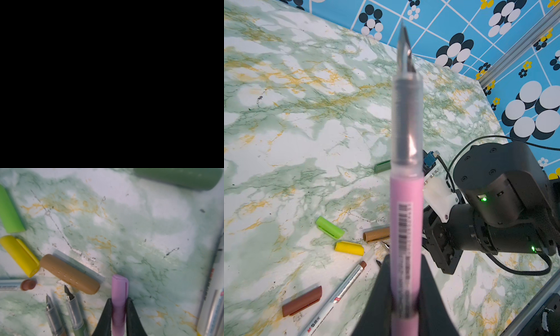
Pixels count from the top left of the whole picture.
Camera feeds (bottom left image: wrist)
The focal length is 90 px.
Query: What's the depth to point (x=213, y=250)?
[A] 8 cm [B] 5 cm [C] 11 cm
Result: [A] 8 cm
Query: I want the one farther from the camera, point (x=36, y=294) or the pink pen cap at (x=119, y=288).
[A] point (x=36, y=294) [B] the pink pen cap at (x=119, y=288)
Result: [A] point (x=36, y=294)
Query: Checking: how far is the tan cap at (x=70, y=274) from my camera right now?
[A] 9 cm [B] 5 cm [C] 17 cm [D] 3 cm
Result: [A] 9 cm
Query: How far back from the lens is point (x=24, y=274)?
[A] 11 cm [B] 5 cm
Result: [A] 11 cm
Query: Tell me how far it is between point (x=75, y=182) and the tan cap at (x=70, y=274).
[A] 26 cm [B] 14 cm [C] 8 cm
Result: [C] 8 cm
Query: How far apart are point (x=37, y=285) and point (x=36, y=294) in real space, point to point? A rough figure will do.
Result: 1 cm.
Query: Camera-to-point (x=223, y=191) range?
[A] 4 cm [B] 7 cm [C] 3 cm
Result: [B] 7 cm
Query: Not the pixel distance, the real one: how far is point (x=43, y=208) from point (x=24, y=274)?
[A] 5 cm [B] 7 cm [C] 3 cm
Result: [B] 7 cm
